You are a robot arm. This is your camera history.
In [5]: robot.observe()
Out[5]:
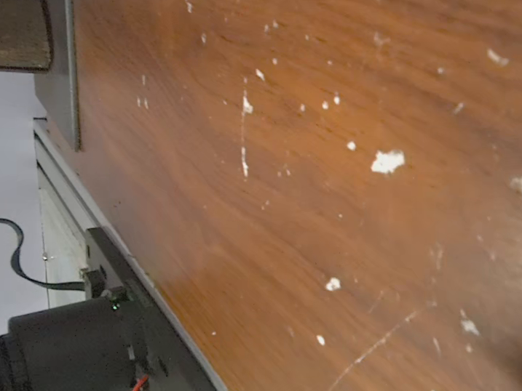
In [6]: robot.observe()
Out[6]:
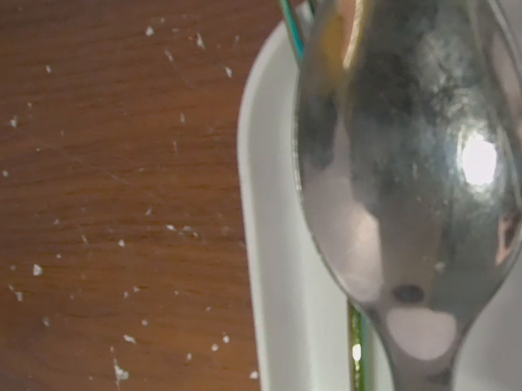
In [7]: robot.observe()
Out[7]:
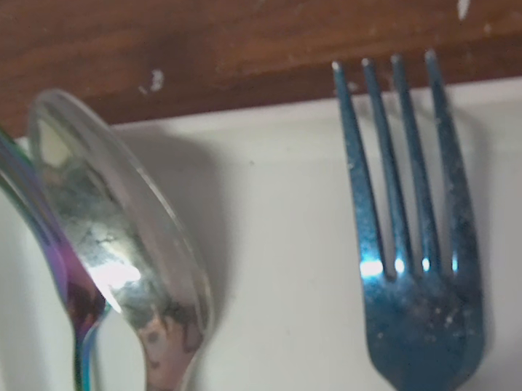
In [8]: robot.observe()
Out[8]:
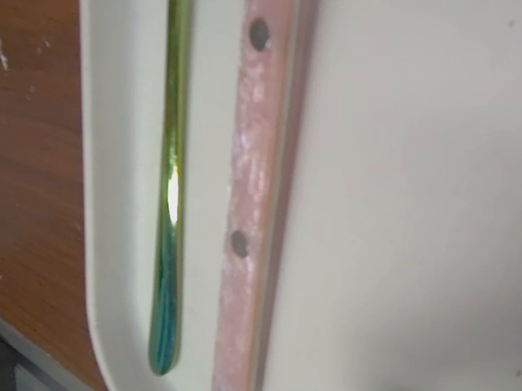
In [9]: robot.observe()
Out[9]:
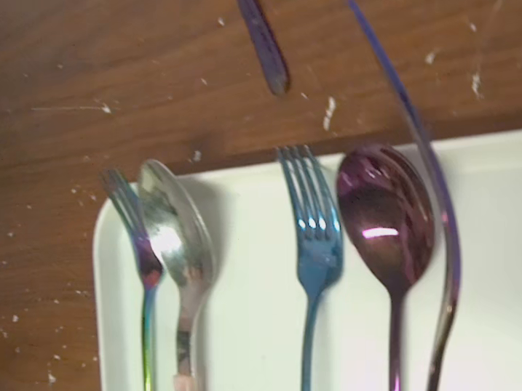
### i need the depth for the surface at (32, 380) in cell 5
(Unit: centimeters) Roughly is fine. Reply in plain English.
Its depth is about 33 cm.

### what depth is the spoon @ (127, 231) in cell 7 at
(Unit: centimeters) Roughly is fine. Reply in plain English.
The camera is 12 cm from the spoon @ (127, 231) in cell 7.

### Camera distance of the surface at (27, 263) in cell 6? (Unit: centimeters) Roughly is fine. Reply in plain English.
I'd estimate 23 cm.

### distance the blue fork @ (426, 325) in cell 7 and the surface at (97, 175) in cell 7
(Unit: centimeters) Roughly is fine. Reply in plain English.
Just about 7 cm.

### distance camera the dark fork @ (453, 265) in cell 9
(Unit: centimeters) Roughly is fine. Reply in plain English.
17 cm or so.

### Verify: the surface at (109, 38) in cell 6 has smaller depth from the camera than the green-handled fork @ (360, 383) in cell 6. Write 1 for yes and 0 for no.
0

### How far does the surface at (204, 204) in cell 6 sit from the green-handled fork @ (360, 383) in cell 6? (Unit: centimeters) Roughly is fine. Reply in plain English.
About 7 cm.

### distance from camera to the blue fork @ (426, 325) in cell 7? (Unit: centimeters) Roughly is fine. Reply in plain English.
The blue fork @ (426, 325) in cell 7 sits about 9 cm away.

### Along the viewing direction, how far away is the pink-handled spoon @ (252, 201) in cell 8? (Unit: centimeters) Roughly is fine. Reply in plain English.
12 cm, roughly.

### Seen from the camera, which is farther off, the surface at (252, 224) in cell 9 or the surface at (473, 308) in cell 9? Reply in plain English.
The surface at (252, 224) in cell 9 is more distant.

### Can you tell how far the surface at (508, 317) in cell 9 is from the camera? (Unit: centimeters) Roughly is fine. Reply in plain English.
16 cm.

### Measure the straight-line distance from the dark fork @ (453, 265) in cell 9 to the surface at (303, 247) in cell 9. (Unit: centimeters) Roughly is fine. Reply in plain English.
approx 7 cm

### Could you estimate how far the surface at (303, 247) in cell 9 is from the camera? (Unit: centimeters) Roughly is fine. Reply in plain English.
21 cm or so.

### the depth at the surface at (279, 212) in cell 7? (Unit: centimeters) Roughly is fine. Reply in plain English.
Looks like 11 cm.

